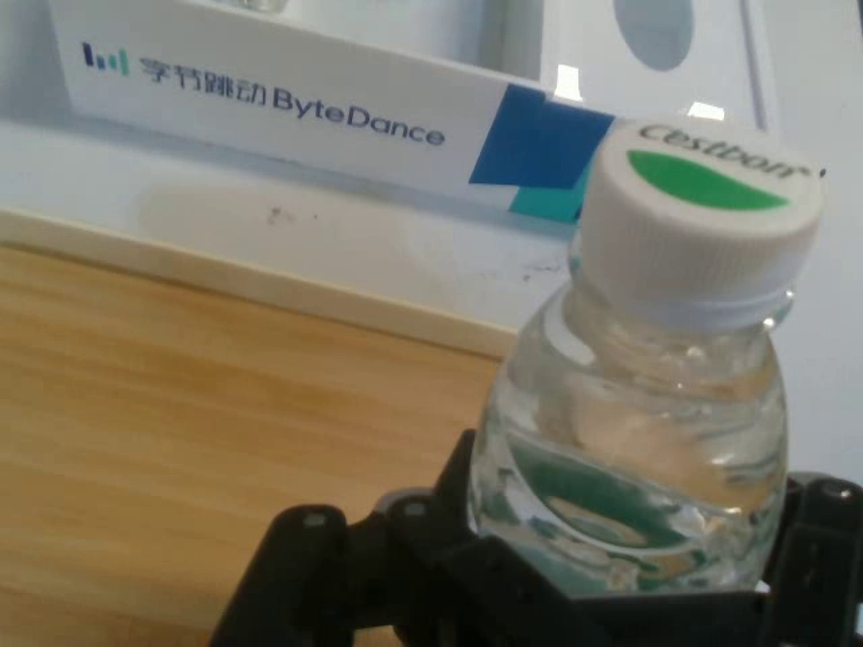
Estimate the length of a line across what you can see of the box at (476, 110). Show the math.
Physical size ≈ 30.1 cm
Opposite edges: (78, 110), (771, 110)
Apparent size = 771 − 78 = 693 px
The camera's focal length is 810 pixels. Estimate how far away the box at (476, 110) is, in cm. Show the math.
Depth = focal length × physical size / apparent size = 810 × 30.1 / 693 = 35.2 cm
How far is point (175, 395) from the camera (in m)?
0.312
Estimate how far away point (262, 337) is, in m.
0.331
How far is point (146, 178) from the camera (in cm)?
35.7
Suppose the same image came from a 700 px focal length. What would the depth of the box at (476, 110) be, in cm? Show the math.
Depth = focal length × physical size / apparent size = 700 × 30.1 / 693 = 30.4 cm
